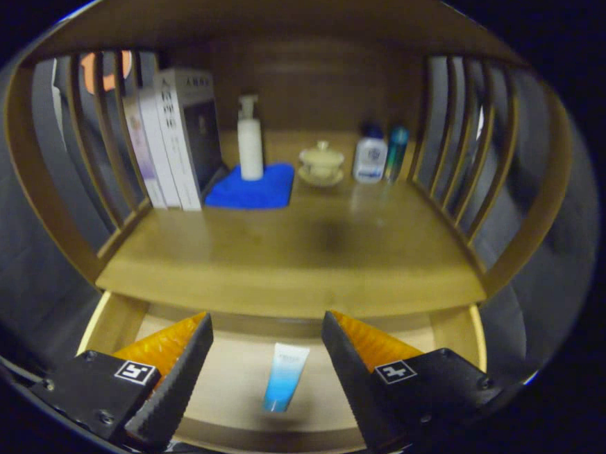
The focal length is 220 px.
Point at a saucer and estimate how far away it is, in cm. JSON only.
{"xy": [322, 181], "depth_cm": 38.8}
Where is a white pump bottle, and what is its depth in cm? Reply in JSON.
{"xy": [250, 138], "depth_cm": 36.7}
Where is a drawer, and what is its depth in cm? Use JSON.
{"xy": [112, 321], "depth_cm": 21.9}
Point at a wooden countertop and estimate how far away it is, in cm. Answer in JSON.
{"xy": [293, 259], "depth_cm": 25.8}
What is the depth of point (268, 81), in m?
0.319
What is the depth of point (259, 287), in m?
0.226
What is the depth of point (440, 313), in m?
0.234
